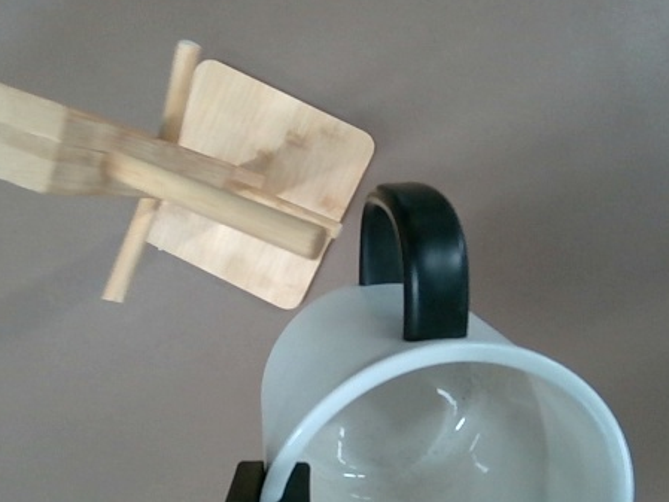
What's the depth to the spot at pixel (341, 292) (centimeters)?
The spot at pixel (341, 292) sits 20.4 cm from the camera.
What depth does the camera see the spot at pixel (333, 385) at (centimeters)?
The range from the camera to the spot at pixel (333, 385) is 13.9 cm.
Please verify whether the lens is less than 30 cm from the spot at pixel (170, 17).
nope
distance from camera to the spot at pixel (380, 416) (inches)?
The camera is separated from the spot at pixel (380, 416) by 8.7 in.
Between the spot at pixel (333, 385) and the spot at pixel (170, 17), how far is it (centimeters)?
From the spot at pixel (170, 17) to the spot at pixel (333, 385) it is 43.9 cm.
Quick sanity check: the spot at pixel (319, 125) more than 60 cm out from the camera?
nope
